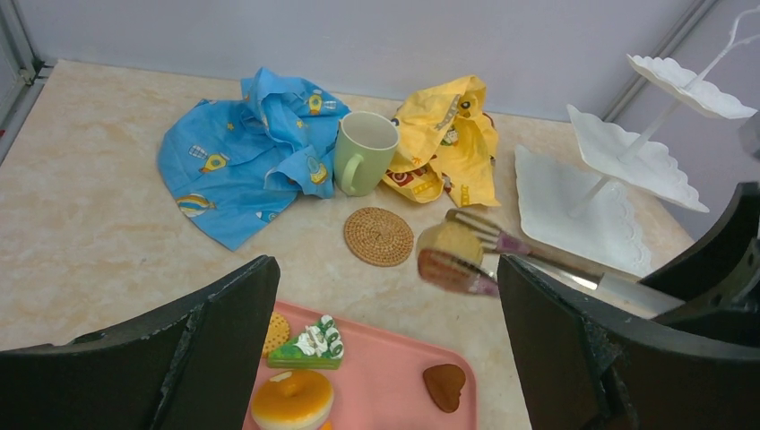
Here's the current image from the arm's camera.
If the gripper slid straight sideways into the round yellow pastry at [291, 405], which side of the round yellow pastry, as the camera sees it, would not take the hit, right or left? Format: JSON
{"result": "left"}
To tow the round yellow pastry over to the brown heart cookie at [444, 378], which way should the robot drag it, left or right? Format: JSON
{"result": "right"}
